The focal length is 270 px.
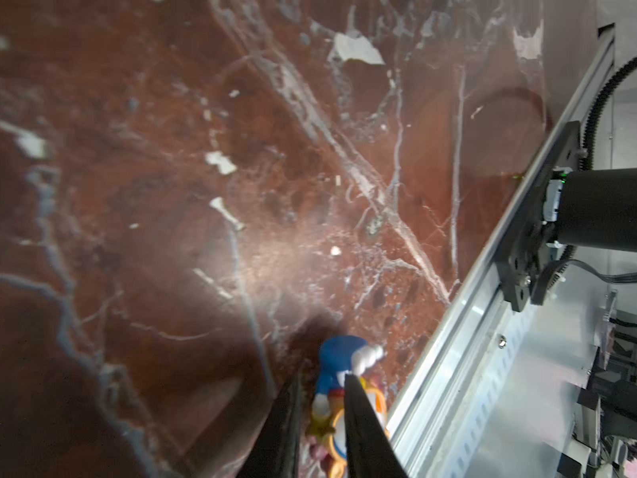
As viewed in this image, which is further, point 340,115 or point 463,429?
point 463,429

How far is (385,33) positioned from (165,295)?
0.13 meters

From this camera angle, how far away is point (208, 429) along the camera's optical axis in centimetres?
9.0

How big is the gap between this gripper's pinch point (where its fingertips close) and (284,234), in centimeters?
5.4

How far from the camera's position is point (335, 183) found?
11.1 cm

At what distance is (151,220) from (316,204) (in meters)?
0.06

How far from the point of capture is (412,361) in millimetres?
159

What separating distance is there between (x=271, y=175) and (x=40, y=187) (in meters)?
0.06

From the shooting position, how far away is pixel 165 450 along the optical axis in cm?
8.3

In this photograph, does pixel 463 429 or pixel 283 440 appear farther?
pixel 463 429

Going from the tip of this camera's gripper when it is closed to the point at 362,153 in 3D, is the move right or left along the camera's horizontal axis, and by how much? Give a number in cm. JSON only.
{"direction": "right", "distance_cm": 1.9}

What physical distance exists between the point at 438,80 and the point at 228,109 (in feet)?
0.39

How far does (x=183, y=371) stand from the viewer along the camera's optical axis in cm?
8.4

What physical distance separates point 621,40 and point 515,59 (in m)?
0.35

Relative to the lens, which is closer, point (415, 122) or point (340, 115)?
point (340, 115)

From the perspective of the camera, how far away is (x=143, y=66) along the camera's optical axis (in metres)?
0.07

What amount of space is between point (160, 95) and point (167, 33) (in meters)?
0.01

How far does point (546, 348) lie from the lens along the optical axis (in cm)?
32.4

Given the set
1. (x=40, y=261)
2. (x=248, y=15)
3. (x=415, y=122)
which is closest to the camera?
(x=40, y=261)

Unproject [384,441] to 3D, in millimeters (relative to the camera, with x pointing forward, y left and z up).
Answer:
(64, -16, -45)

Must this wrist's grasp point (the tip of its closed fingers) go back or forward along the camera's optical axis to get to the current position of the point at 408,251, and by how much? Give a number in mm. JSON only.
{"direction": "forward", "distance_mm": 51}

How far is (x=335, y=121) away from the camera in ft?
0.35

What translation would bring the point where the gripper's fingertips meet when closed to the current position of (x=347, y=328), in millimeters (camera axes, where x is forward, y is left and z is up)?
(29, -13, 12)

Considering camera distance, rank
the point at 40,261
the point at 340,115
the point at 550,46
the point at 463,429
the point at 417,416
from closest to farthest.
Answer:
the point at 40,261 → the point at 340,115 → the point at 417,416 → the point at 463,429 → the point at 550,46

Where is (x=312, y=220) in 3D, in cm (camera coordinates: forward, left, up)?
(10.6, 0.2, 0.7)

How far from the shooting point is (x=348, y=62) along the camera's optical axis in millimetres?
108

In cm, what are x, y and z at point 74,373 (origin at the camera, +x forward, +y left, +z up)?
(6.9, 6.2, -3.2)
